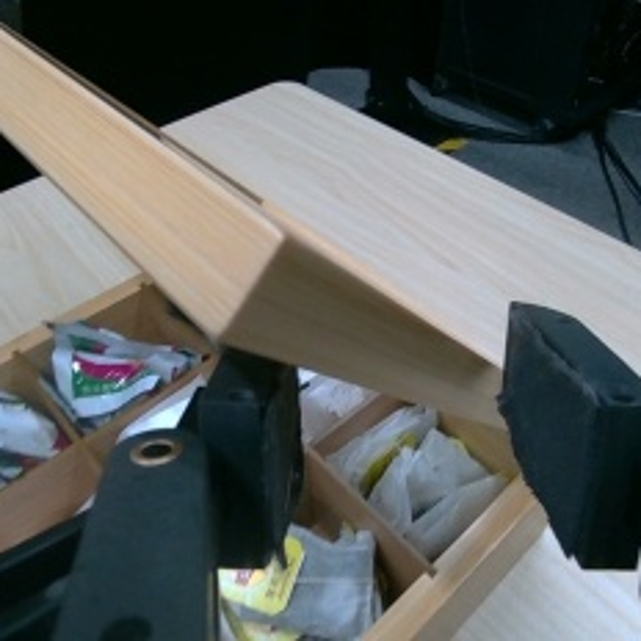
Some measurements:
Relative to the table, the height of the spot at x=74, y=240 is 0.0 centimeters.
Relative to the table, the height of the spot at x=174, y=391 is 7.3 centimeters.
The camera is 29.5 centimeters above the table.
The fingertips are 21.0 centimeters off the table.
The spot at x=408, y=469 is 7.6 centimeters above the table.
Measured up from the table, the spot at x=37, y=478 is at 7.2 centimeters.
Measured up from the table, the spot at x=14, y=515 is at 5.9 centimeters.
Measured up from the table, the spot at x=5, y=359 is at 7.5 centimeters.
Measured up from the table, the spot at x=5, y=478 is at 6.9 centimeters.
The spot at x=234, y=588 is 6.2 centimeters above the table.
